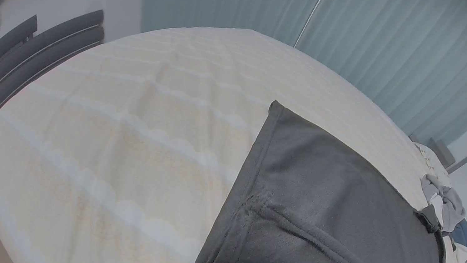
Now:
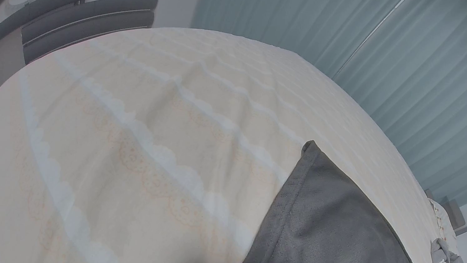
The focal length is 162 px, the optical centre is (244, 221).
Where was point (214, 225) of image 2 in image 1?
[209, 172]
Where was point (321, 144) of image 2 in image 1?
[284, 102]
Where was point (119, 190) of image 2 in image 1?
[131, 163]
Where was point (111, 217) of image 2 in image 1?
[130, 181]
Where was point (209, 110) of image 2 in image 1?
[184, 96]
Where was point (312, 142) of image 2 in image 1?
[275, 101]
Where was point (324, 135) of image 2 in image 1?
[287, 96]
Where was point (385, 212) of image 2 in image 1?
[361, 151]
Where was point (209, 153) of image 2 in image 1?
[192, 126]
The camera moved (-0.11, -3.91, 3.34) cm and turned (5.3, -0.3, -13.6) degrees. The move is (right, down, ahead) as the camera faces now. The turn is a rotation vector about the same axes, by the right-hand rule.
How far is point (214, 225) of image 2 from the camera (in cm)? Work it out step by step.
Same point in image 1: (209, 172)
Lens distortion: small
Without the rotation = (209, 172) rotated by (-5.3, 0.3, 13.6) degrees = (221, 181)
Parallax in y = 181 − 225 = -44 px
Pixels from centre = 181 − 221 = -40 px
Depth = (focal length × move down − pixels from centre × move ahead) ÷ parallax = (162 × (-3.91) − (-40) × 3.34) ÷ (-44) = (-633.42 − (-133.6)) ÷ (-44) = -499.82 ÷ (-44) = 11.4 cm
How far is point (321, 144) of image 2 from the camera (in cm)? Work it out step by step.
Same point in image 1: (284, 102)
Lens distortion: too large to triangulate
Depth by eye ≈ 21.7 cm
